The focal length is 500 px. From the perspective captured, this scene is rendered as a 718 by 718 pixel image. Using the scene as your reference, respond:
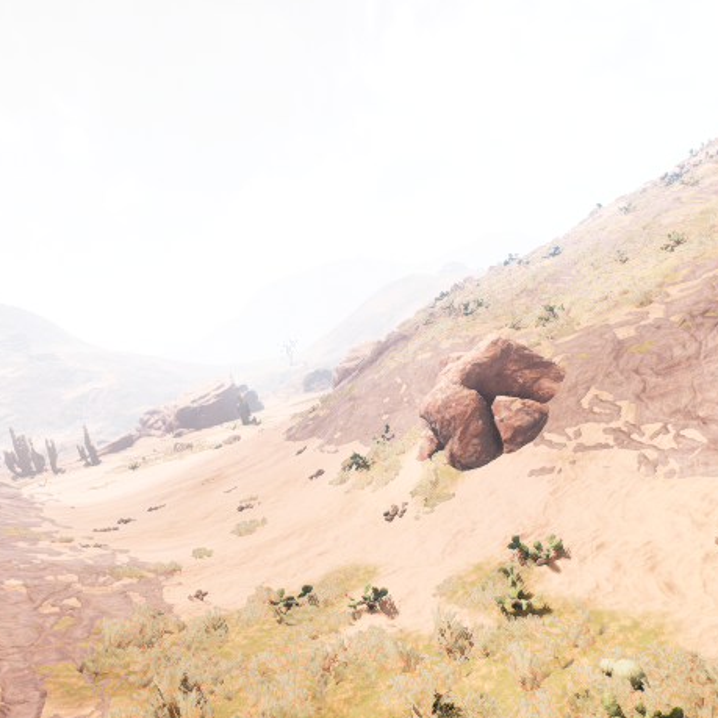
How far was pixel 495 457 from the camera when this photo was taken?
39.3 ft

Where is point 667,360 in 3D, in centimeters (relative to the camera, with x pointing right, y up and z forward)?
(670, -9, 1081)

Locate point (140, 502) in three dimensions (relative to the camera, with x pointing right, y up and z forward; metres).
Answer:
(-9.81, -6.56, 22.17)

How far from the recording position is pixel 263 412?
197 ft

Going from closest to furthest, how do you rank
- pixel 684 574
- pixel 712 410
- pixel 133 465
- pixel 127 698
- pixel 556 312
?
pixel 127 698
pixel 684 574
pixel 712 410
pixel 556 312
pixel 133 465

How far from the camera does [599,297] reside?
15.6 m

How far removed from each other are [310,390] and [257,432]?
32459mm

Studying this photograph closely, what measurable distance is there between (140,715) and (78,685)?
101 centimetres

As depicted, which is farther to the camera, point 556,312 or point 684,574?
point 556,312

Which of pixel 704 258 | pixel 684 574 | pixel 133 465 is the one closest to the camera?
pixel 684 574

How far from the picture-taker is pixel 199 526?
1547cm

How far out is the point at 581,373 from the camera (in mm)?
12561

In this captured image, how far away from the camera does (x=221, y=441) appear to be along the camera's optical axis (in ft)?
127

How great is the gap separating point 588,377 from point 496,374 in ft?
7.27

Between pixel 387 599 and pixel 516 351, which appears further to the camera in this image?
pixel 516 351

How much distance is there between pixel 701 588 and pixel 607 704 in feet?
8.24

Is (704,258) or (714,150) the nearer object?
(704,258)

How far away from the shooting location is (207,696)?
5.88m

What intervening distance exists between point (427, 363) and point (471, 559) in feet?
37.4

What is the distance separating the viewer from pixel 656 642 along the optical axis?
5445 millimetres

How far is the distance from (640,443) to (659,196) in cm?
1596

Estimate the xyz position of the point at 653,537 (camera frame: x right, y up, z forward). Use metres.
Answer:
(4.42, -2.71, 7.30)

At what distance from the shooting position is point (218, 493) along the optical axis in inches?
782
